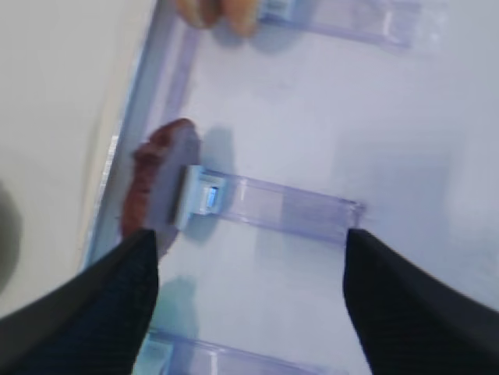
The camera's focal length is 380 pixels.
Q: teleop check: sideways distance from claw to the upright patty located at (152, 188)? Report lengths in millimeters. Answer in JSON. Count left as positive.
A: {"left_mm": 49}
Q: find the forward offset of the upright patty located at (152, 188) from the fingertips along the approach axis
Report lengths in millimeters. Answer in JSON.
A: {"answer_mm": 70}
